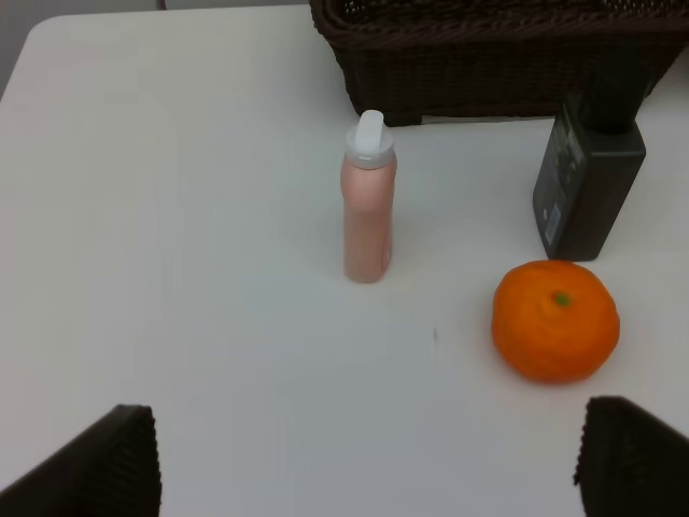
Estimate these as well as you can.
**How far back from the lens is point <337, 498>?**
35.0 cm.

**Give an estimate of the distance between point <337, 498> and point <319, 359>.**
That's roughly 8.4 cm.

**How far is point <333, 387> from point <23, 27>?**
Estimated: 53.2 cm.

**Which of these is closer to the viewer: point <23, 27> or point <319, 359>?**
It's point <319, 359>.

**If I'm looking through this camera, how far away is point <549, 341>?**
I'd say 35.3 cm.

**Which has more distance from the camera: point <127, 158> or point <247, 433>?**
Point <127, 158> is further.

**Please tell me the depth of point <333, 387> as seen from the camera.**
38.8 cm, roughly.

